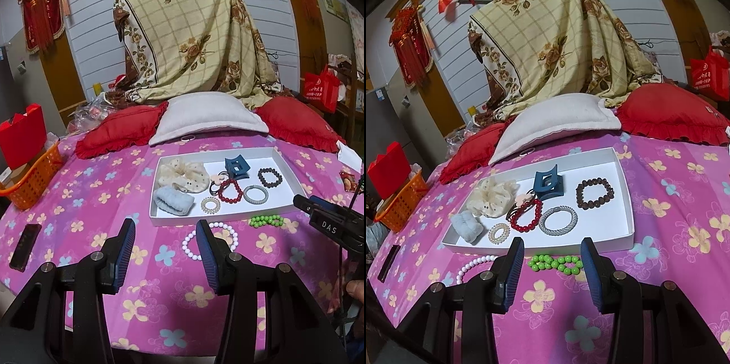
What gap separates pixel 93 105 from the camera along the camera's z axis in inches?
37.00

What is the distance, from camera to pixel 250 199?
0.353 m

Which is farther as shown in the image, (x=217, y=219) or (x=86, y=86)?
(x=86, y=86)

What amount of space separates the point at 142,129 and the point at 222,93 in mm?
376

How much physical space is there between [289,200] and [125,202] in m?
0.389

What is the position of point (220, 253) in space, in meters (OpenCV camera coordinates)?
(0.021, 0.037, 0.082)

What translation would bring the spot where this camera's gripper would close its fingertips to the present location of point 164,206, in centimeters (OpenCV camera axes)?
(-2.3, 1.5, 22.7)

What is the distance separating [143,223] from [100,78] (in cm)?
125.3

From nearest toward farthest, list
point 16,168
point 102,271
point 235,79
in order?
point 102,271 < point 16,168 < point 235,79

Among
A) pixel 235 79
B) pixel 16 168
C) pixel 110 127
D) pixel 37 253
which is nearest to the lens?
pixel 37 253

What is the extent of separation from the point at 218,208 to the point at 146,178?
21.9cm

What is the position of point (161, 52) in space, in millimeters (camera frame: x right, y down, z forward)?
(-109, -827, 869)

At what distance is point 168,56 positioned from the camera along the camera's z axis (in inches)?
34.43

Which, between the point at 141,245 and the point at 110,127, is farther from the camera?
the point at 110,127

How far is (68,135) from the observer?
3.023 ft

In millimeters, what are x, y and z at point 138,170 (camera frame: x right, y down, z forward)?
(-127, -34, 492)

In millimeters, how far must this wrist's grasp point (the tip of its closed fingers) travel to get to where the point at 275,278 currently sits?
89

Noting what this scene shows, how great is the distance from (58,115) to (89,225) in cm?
142.7

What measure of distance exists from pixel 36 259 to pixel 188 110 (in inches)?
26.09

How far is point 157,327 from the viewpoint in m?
0.191

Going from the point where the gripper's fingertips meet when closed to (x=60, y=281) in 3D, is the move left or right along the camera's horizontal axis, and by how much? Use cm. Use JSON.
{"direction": "left", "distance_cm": 4.2}

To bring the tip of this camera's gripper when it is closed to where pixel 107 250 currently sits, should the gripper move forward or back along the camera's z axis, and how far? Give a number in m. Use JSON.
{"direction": "back", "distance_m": 0.050}

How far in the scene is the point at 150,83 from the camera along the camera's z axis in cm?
96.4

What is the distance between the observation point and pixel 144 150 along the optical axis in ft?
1.941

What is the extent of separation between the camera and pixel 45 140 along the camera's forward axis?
0.486 m

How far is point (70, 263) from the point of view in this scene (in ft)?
0.923
